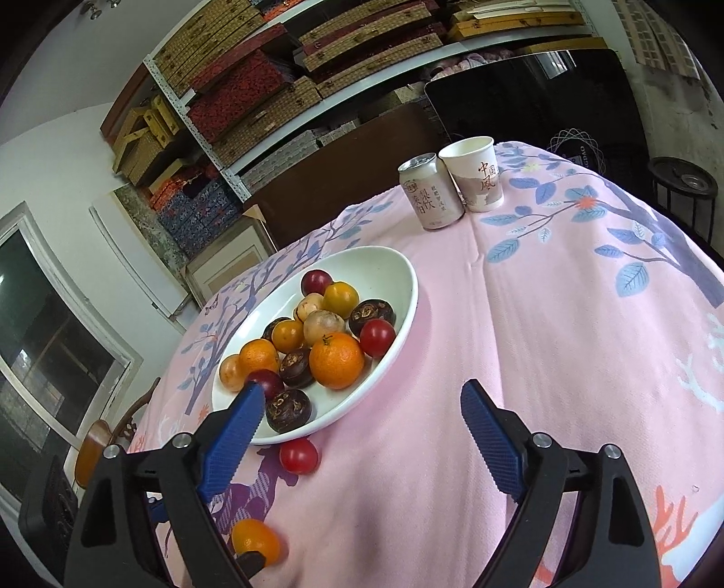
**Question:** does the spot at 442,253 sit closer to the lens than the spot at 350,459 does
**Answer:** no

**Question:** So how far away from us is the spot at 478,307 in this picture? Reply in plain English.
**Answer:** About 21.7 centimetres from the camera.

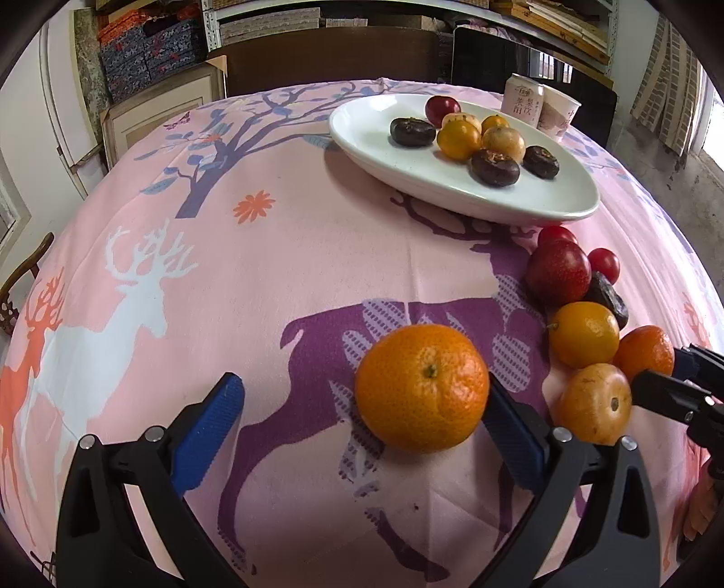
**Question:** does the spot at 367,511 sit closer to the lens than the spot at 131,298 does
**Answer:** yes

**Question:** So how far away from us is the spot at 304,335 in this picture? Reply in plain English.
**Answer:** About 12.7 centimetres from the camera.

